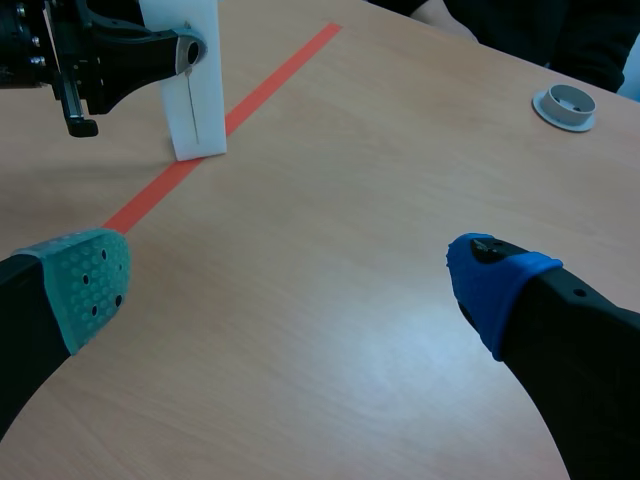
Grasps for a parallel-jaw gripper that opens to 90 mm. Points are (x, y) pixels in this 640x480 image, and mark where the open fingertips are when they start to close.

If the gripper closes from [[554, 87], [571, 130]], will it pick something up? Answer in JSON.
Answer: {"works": true}

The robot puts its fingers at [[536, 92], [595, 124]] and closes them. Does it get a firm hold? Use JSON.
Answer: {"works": true}

